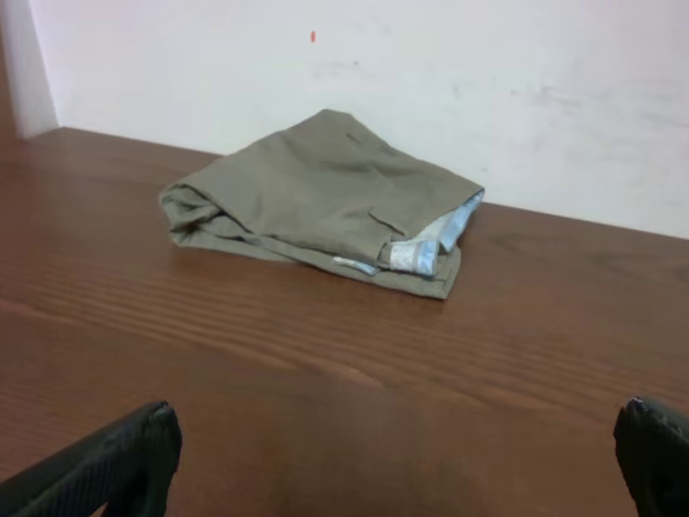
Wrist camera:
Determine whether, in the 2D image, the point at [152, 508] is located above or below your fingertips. Below
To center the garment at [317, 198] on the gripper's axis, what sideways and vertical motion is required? Left by 3.3in; down by 3.3in
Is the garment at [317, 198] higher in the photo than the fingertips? Yes
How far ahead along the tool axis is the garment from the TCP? 15.4in
